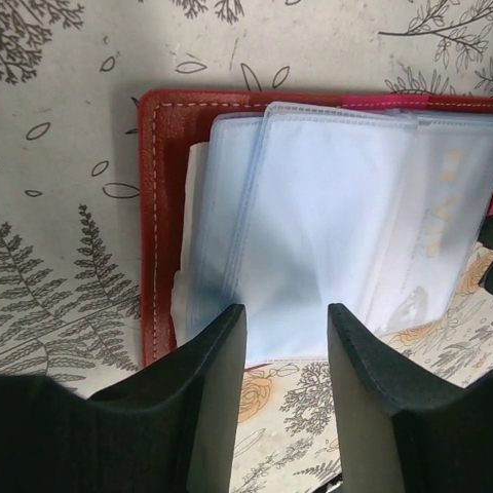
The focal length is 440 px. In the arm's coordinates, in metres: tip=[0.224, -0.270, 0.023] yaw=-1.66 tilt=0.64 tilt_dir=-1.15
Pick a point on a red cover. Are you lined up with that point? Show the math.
Red cover: pixel (178, 112)
Going straight down, the gripper lands at: (284, 303)
Gap right in the picture ≈ -0.025 m
Gap up in the picture ≈ 0.066 m
Picture right, in the arm's axes = (cos(yaw), sin(yaw)) = (cos(-1.66), sin(-1.66)) = (-0.089, -0.996)
Picture up, in the arm's axes = (-sin(yaw), cos(yaw)) = (0.996, -0.089)
Move = gap right × picture right + gap up × picture up = -0.025 × (-0.089, -0.996) + 0.066 × (0.996, -0.089) = (0.068, 0.019) m
Target = tip + move = (0.224, -0.270) + (0.068, 0.019) = (0.292, -0.251) m
Distance to move = √(0.068² + 0.019²) = 0.071 m
Lined up (within 0.02 m)? 0.071 ≥ 0.02, so no
